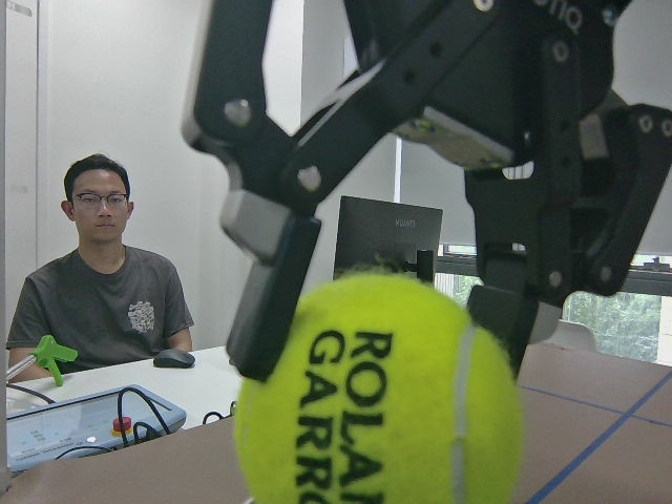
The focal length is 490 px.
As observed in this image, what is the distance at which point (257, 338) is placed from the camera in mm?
106

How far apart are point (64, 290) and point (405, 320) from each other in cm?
155.1

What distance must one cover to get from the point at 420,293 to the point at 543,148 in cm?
5.4

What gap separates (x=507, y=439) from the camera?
99 millimetres

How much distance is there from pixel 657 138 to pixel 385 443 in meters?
0.12

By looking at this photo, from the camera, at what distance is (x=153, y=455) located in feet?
1.95

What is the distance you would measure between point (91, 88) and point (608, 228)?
2618 millimetres

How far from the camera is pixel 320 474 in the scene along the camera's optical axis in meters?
0.10

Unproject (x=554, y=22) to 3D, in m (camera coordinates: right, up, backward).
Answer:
(0.055, 0.058, -0.123)

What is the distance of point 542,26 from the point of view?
0.12 metres

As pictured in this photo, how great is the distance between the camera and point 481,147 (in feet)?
0.41

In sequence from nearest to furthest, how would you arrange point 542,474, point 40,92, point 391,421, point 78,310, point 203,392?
1. point 391,421
2. point 542,474
3. point 203,392
4. point 78,310
5. point 40,92

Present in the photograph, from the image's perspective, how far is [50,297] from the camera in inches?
54.95

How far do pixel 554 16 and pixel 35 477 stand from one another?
62.9 cm

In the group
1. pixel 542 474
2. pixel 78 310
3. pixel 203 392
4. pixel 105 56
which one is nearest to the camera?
pixel 542 474

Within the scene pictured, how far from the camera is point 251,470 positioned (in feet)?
0.35

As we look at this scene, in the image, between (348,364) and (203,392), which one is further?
(203,392)

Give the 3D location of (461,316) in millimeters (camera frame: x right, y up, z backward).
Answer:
(28, -14, -108)

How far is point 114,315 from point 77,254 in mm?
223

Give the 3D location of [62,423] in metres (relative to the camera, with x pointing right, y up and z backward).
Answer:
(-0.471, -0.292, -0.837)

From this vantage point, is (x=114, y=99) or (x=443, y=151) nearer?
(x=443, y=151)

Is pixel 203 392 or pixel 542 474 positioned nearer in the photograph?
pixel 542 474

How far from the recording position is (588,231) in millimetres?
150
